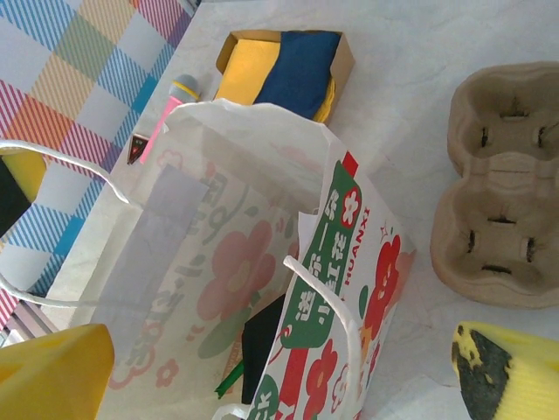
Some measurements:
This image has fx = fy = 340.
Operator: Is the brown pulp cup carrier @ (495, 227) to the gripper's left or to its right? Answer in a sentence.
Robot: The side of the gripper that the brown pulp cup carrier @ (495, 227) is on is the right.
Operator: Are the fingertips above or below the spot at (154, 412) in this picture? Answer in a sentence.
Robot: In the picture, the fingertips are above the spot at (154, 412).
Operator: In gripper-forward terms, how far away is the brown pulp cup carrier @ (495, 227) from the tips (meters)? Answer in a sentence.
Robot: The gripper's remaining advance to be level with the brown pulp cup carrier @ (495, 227) is 0.205 meters.
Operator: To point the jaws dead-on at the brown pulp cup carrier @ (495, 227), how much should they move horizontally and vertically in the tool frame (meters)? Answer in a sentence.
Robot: Aligning the claw with the brown pulp cup carrier @ (495, 227) in the gripper's frame takes 0.198 meters to the right and 0.077 meters down.
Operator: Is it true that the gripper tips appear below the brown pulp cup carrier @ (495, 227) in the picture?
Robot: Yes.
